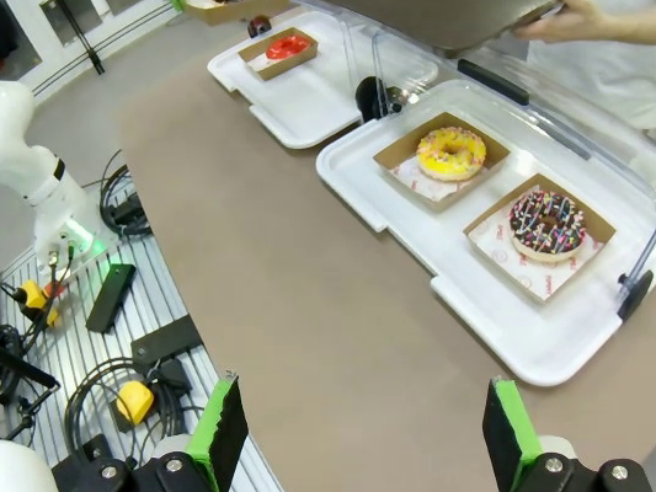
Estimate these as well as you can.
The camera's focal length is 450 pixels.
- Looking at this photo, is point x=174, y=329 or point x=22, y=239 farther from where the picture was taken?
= point x=22, y=239
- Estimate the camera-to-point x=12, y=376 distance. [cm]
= 73.8
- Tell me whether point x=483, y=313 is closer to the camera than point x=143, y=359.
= Yep.
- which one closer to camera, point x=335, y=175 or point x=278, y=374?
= point x=278, y=374
